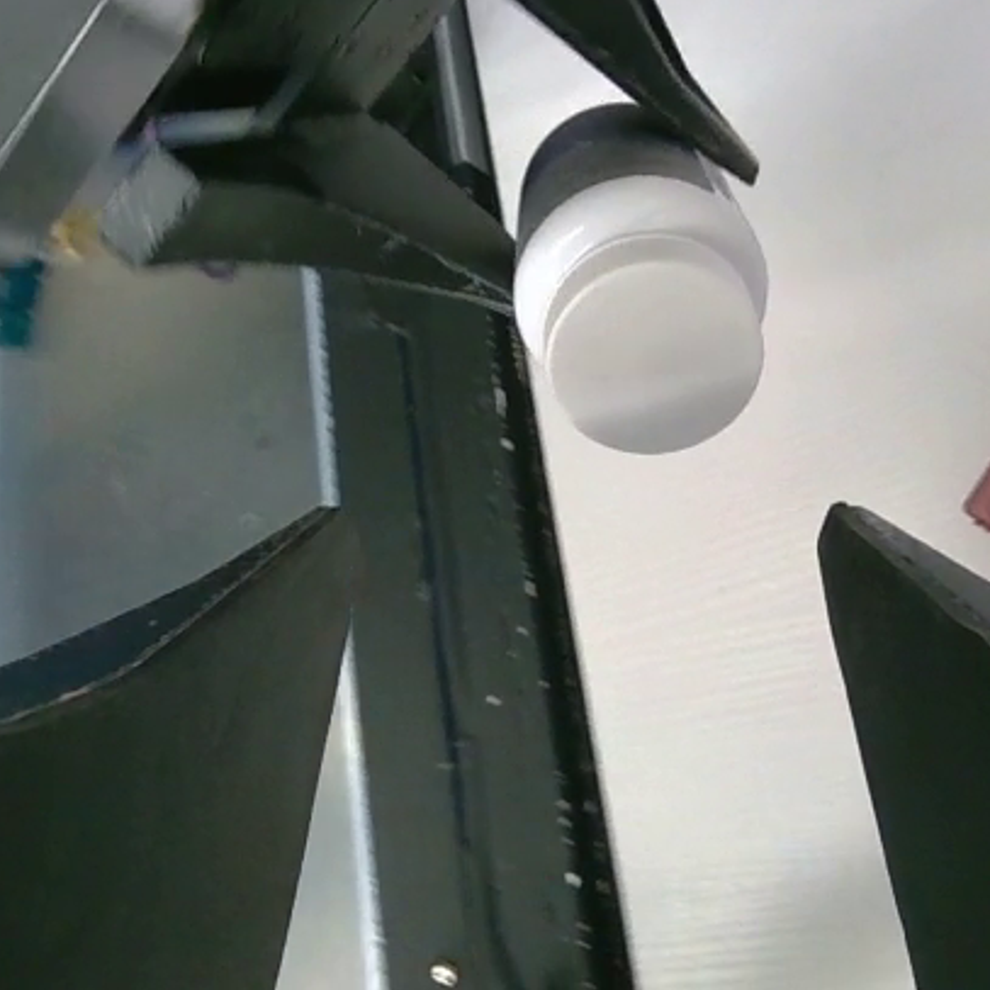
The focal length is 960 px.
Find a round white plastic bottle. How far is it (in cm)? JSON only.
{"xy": [640, 285], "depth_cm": 16.1}
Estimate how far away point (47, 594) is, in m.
0.663
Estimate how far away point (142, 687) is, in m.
0.082
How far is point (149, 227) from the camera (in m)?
0.154
